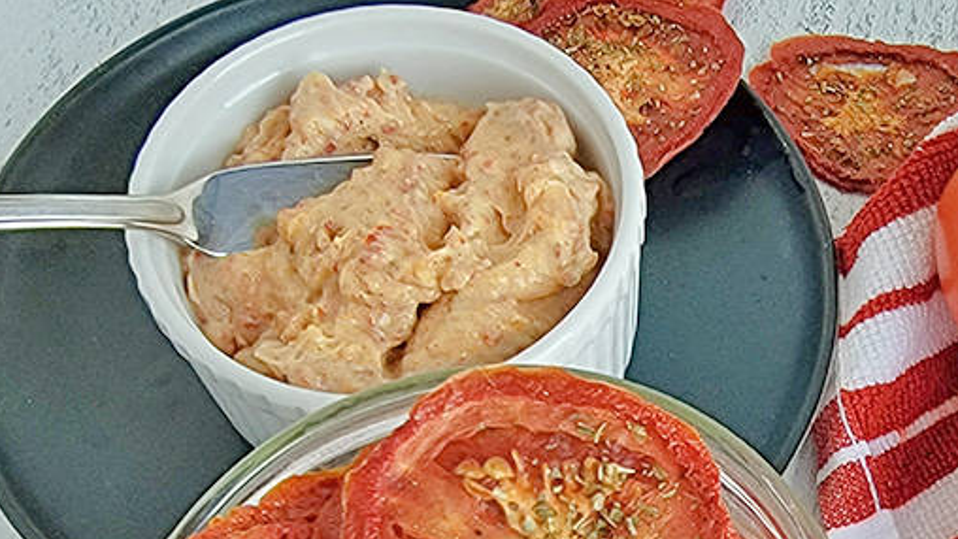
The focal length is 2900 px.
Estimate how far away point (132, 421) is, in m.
0.466
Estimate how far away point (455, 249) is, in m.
0.441
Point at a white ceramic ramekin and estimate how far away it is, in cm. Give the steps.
Position in the image: (430, 74)
Edge pixels: (127, 187), (634, 146)
Span in the image = sqrt((634 - 127)**2 + (187 - 146)**2) = 509 px
Real span ~ 8.1 cm
Depth = focal length * real span / span in the image = 2900 * 8.1 / 509 = 46.1 cm
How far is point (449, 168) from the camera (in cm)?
45.6
